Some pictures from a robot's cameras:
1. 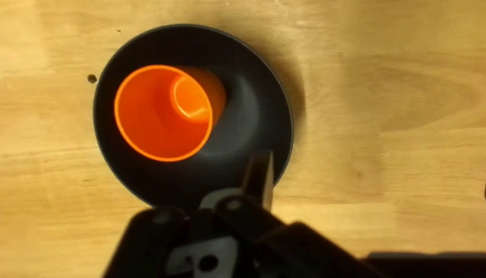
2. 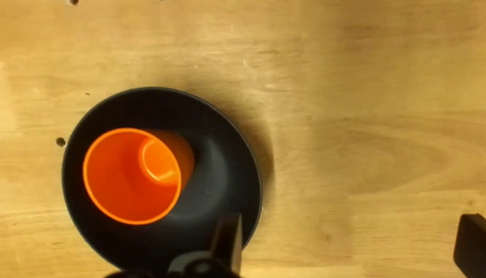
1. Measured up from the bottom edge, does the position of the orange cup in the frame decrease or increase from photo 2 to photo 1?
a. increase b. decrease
a
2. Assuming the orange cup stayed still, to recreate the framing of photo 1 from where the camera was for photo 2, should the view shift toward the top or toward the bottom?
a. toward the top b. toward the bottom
b
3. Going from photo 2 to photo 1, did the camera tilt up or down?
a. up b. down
b
